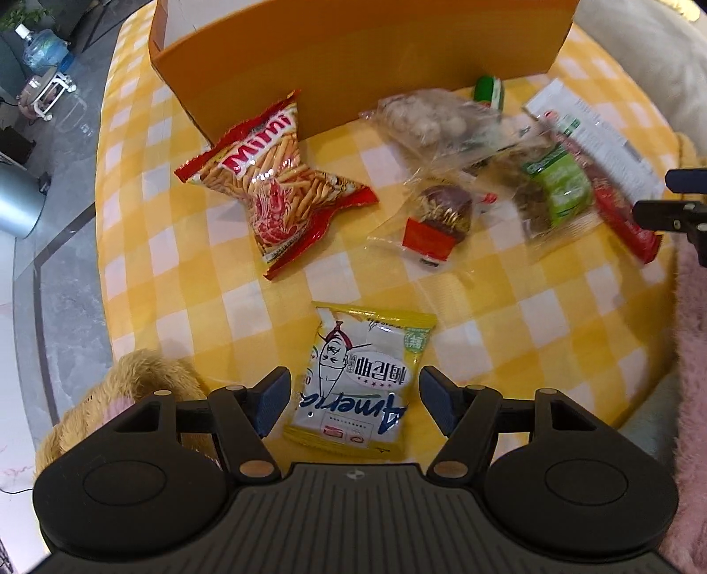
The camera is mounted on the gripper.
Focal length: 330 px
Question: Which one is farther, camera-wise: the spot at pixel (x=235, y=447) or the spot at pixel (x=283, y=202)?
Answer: The spot at pixel (x=283, y=202).

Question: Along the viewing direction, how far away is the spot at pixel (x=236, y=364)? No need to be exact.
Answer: 191 millimetres.

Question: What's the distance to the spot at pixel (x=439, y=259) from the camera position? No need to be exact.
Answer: 177 millimetres.

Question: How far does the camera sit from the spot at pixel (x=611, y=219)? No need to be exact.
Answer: 178 millimetres.

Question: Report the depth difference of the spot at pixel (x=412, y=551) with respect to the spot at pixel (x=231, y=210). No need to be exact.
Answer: -170 millimetres.

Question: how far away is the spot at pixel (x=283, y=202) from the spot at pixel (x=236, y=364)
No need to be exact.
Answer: 102 millimetres.

